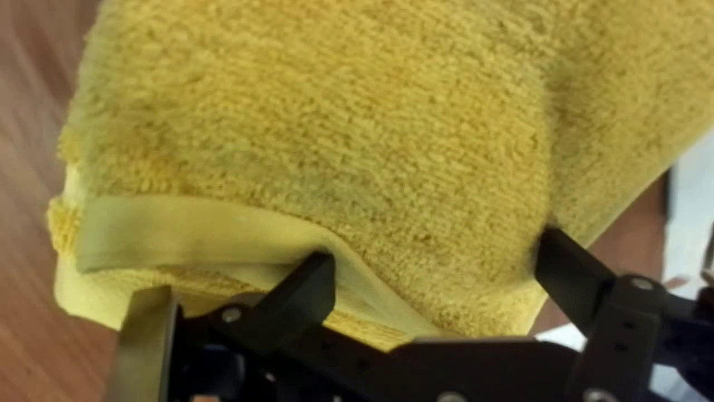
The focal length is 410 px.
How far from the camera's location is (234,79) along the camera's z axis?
0.397 ft

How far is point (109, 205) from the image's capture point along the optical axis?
12.5 centimetres

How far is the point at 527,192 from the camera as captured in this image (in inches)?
5.70

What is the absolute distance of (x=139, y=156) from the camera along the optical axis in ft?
0.405

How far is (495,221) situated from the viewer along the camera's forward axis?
14.6 centimetres

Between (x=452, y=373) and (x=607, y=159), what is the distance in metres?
0.105

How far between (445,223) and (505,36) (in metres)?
0.063

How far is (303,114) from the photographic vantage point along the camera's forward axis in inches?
4.96

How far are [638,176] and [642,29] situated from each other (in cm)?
5.0

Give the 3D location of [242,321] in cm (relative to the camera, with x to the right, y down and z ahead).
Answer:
(-3.1, 3.1, 10.7)

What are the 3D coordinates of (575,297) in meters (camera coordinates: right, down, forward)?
(0.072, 0.032, 0.137)

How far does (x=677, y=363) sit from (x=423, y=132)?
0.098 meters

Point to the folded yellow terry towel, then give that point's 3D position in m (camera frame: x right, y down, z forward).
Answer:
[357,140], at (0.000, -0.020, 0.129)

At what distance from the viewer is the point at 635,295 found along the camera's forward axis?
11.2cm

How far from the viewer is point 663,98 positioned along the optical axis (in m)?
0.138
